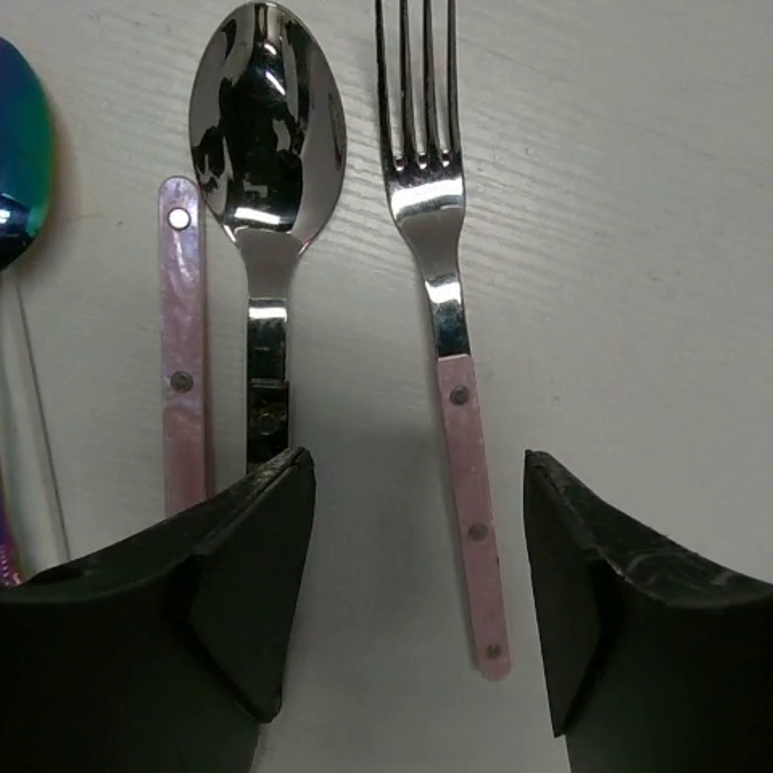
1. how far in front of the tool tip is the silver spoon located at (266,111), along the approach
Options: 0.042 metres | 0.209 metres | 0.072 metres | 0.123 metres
0.072 metres
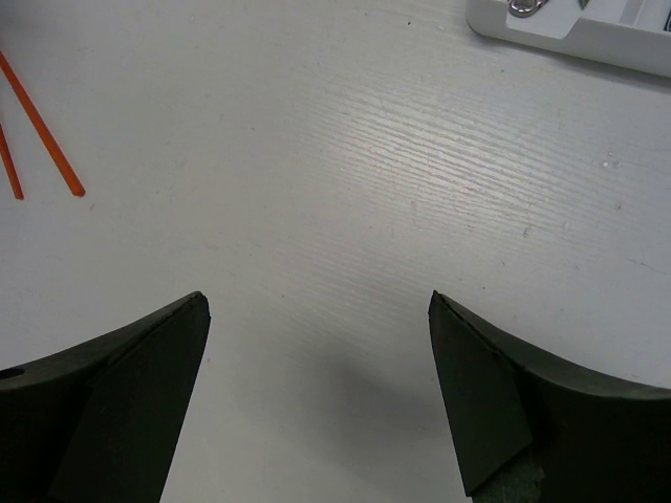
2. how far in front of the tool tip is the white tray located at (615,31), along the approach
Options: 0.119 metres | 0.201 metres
0.119 metres
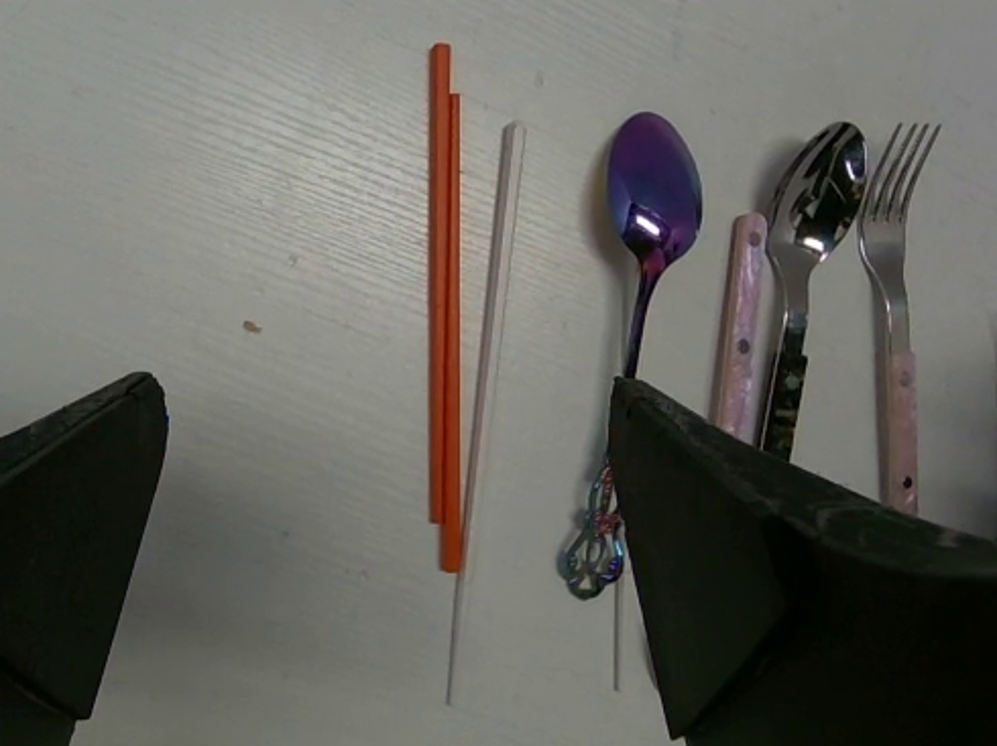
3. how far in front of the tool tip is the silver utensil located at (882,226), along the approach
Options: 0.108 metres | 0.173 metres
0.173 metres
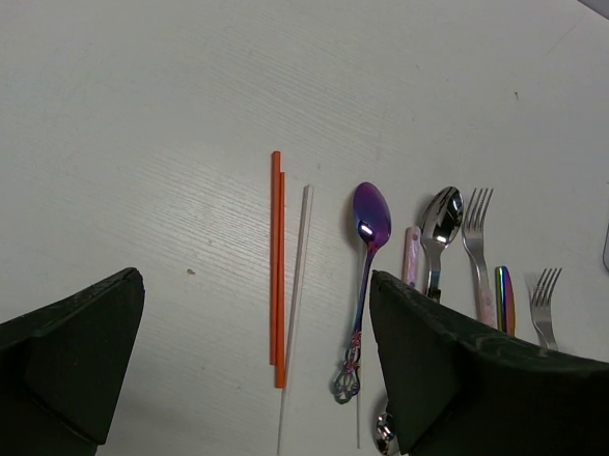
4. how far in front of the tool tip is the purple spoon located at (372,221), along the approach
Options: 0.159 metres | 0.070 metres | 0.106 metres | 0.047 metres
0.159 metres
